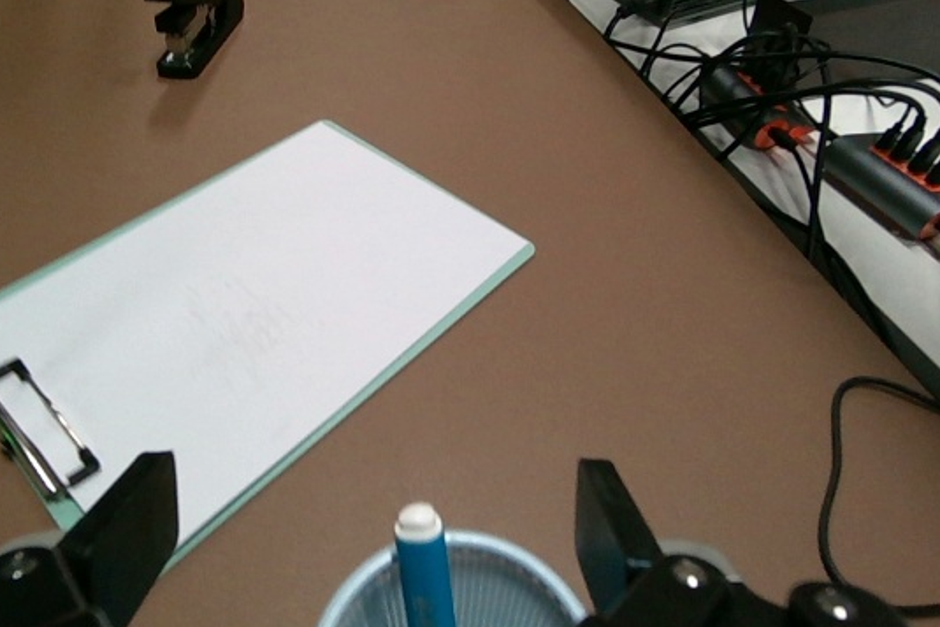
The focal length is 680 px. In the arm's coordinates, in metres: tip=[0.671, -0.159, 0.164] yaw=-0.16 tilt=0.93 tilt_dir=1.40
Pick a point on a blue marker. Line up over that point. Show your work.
Blue marker: pixel (424, 580)
Spot straight below the gripper: (393, 593)
Error right in the image: about 0.010 m
Error up in the image: about -0.003 m
Image right, in the arm's axes = (cos(yaw), sin(yaw)) = (cos(-0.16), sin(-0.16)) = (0.987, -0.159)
Image up, in the arm's axes = (-sin(yaw), cos(yaw)) = (0.159, 0.987)
Move = error right * image right + error up * image up = 0.010 * (0.987, -0.159) + (-0.003) * (0.159, 0.987) = (0.009, -0.005) m
Target = tip + move = (0.671, -0.159) + (0.009, -0.005) = (0.680, -0.164) m
Length of the move = sqrt(0.009^2 + (-0.005)^2) = 0.010 m
Lined up already (within 0.02 m)? 0.010 < 0.02, so yes
